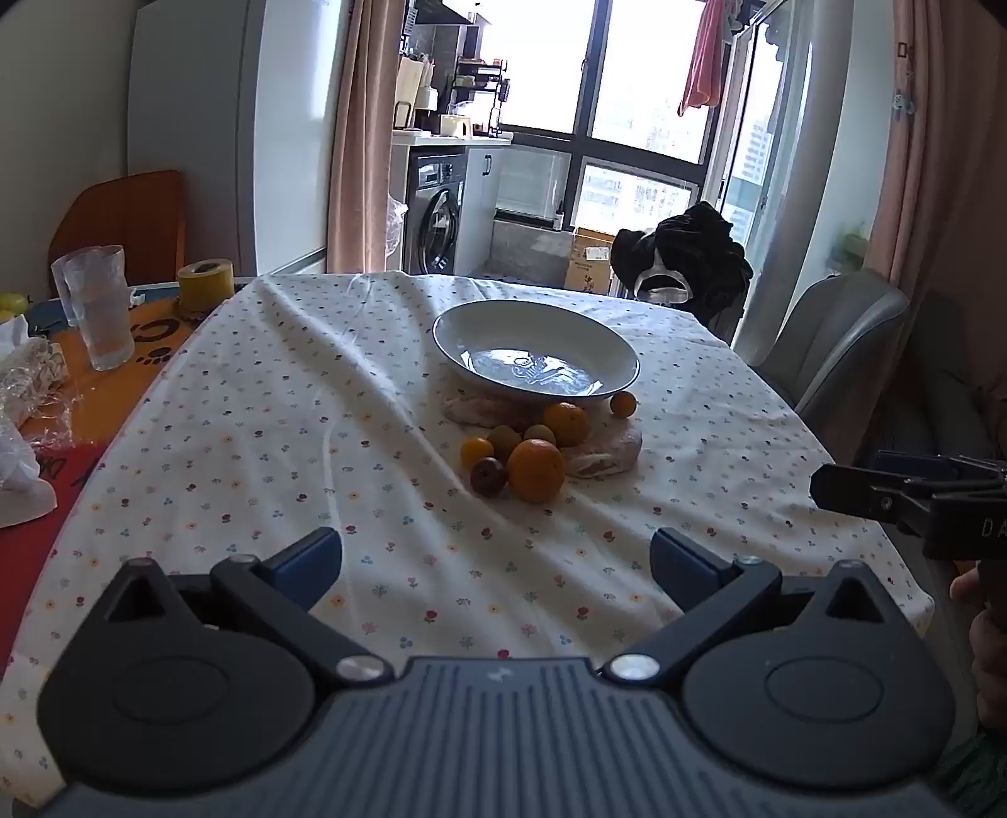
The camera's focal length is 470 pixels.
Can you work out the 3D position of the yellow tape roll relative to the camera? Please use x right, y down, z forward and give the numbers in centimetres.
(-37.7, -17.6, 49.7)
